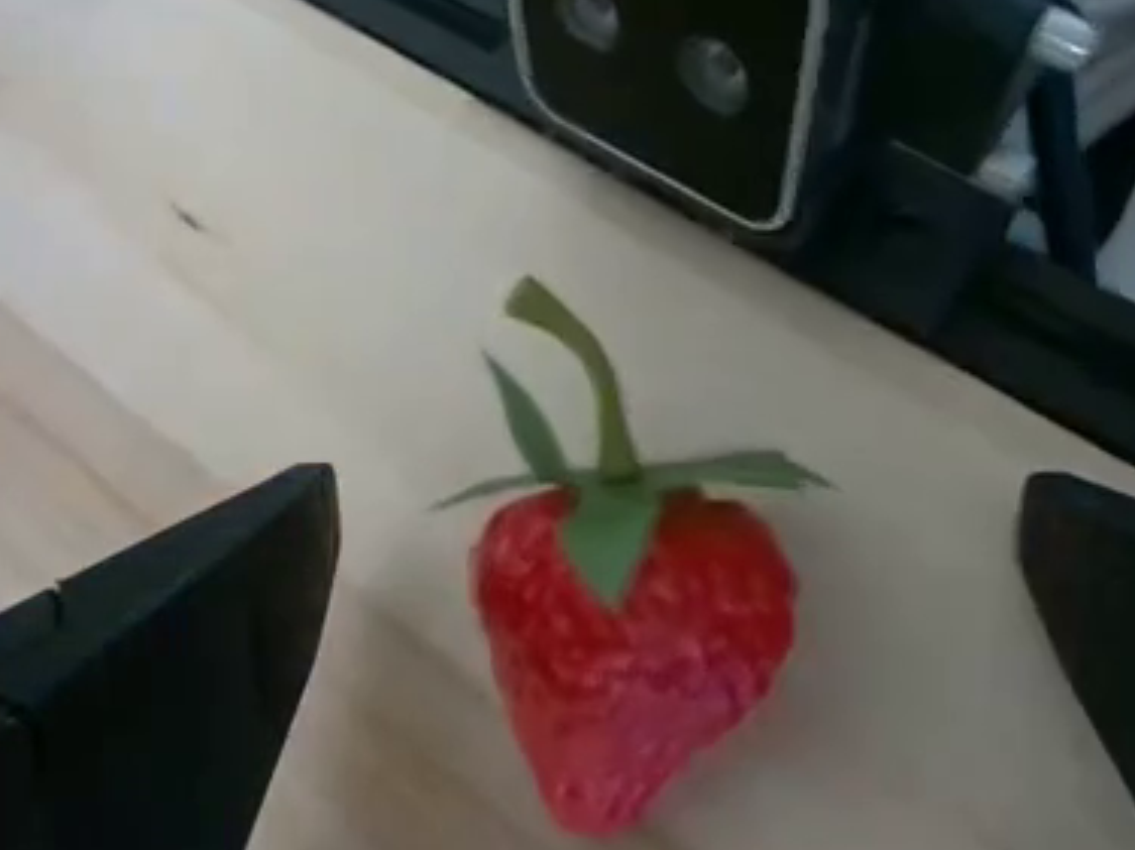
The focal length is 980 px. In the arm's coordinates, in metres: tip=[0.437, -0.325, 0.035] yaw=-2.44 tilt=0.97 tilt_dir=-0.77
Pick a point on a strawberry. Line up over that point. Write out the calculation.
Strawberry: pixel (634, 648)
Where the gripper would land: (686, 508)
Error right in the picture ≈ -0.005 m
Error up in the picture ≈ -0.021 m
Picture right, in the arm's axes = (cos(yaw), sin(yaw)) = (cos(-2.44), sin(-2.44)) = (-0.764, -0.645)
Picture up, in the arm's axes = (-sin(yaw), cos(yaw)) = (0.645, -0.764)
Move = error right × picture right + error up × picture up = -0.005 × (-0.764, -0.645) + (-0.021) × (0.645, -0.764) = (-0.010, 0.019) m
Target = tip + move = (0.437, -0.325) + (-0.010, 0.019) = (0.427, -0.306) m
Distance to move = √((-0.010)² + 0.019²) = 0.021 m
Lined up to begin with (within 0.02 m)? 0.021 ≥ 0.02, so no
